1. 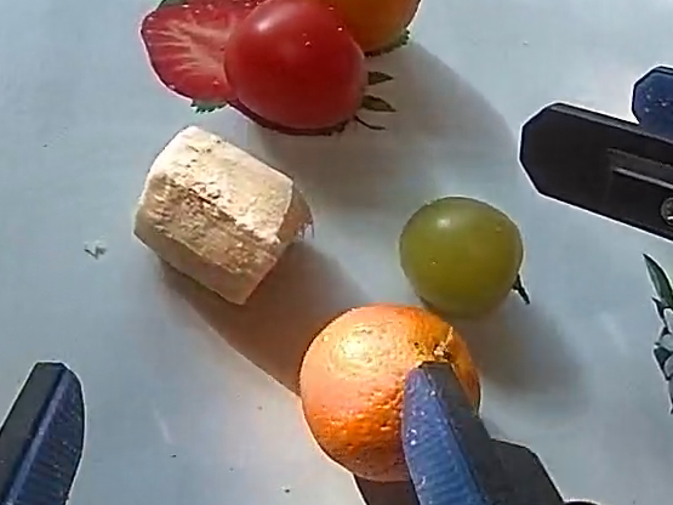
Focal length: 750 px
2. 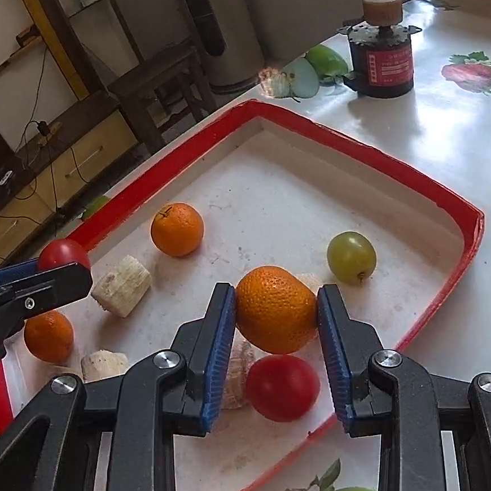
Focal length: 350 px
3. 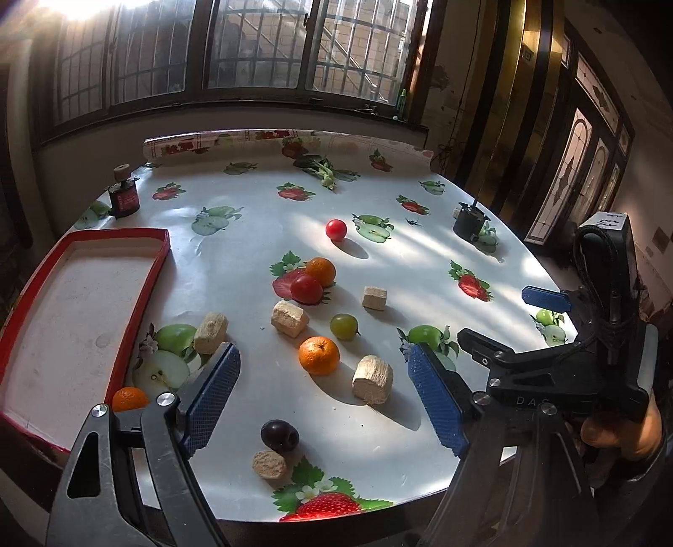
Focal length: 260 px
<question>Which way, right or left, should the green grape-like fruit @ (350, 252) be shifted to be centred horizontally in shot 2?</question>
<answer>Left.</answer>
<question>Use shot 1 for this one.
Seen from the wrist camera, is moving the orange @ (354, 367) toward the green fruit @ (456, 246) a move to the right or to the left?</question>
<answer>Right.</answer>
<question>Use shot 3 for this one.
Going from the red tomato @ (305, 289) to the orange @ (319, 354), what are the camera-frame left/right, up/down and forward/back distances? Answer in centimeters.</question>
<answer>Right 1.6 centimeters, down 5.1 centimeters, back 6.5 centimeters.</answer>
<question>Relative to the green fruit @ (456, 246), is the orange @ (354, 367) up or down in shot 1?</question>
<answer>Down.</answer>
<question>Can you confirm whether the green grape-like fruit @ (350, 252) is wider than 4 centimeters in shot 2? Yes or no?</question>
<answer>No.</answer>
